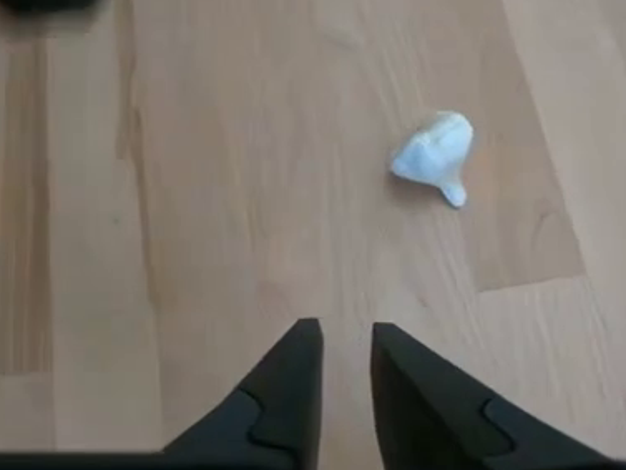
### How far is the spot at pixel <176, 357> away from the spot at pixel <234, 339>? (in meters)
Roughly 0.026 m.

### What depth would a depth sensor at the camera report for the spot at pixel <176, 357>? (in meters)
Roughly 0.229 m.

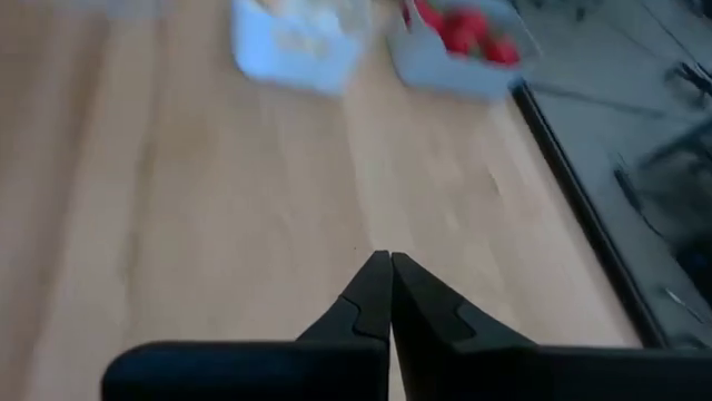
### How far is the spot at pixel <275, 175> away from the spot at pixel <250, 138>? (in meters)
Roughly 0.044 m.

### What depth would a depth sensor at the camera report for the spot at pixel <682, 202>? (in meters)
Roughly 2.272 m.

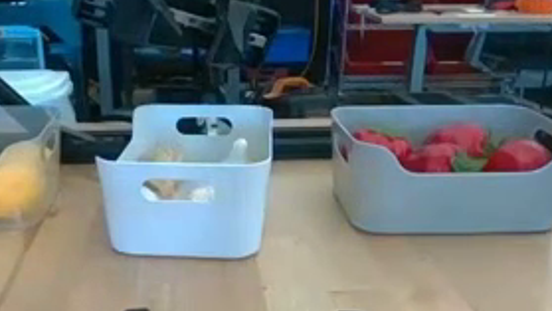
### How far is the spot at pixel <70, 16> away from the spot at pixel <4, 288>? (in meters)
Roughly 2.323 m.

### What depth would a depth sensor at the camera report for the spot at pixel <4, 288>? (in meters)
Roughly 0.448 m.

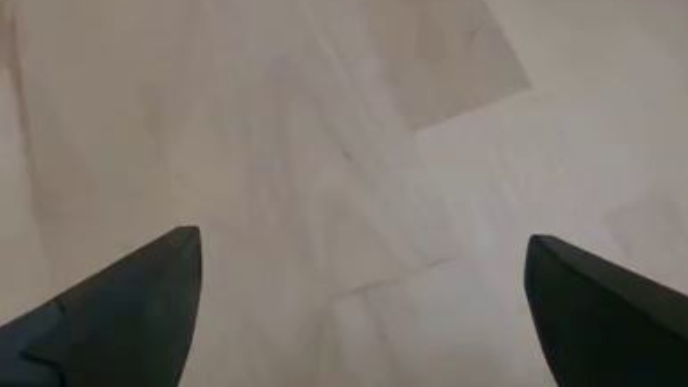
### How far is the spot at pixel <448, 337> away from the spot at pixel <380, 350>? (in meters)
Roughly 0.021 m.

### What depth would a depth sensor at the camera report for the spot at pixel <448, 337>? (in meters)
Roughly 0.183 m.

